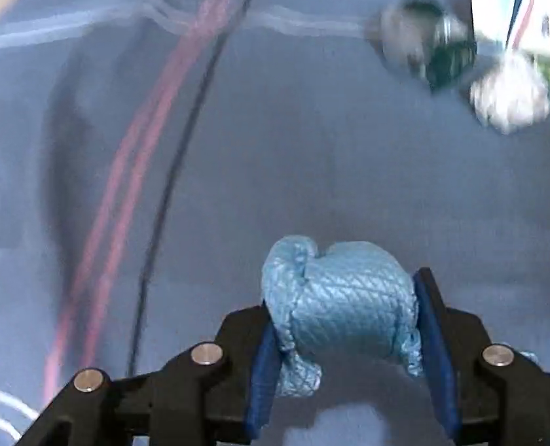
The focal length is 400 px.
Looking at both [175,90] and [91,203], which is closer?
[91,203]

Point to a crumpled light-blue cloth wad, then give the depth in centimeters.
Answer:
(342, 303), 9.3 centimeters

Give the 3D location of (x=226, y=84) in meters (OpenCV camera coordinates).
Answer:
(-0.034, -0.091, 0.256)

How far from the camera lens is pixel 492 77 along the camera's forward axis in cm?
22.2

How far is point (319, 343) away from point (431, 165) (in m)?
0.15

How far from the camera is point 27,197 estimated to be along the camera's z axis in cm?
21.0

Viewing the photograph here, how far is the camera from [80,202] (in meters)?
0.21

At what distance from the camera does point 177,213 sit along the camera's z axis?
205 millimetres

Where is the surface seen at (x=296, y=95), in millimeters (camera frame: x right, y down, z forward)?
(13, -81, 248)

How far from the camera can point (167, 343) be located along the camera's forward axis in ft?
0.55

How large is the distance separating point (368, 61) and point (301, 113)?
75 mm

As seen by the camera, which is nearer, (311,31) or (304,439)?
(304,439)

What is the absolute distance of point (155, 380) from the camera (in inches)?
2.97

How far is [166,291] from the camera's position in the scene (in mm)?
182

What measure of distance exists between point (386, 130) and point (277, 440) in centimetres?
17.9

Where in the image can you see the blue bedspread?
(73, 126)

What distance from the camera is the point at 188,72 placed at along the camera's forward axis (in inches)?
10.36

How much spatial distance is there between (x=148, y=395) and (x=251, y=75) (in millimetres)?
227

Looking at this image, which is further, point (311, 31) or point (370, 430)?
point (311, 31)
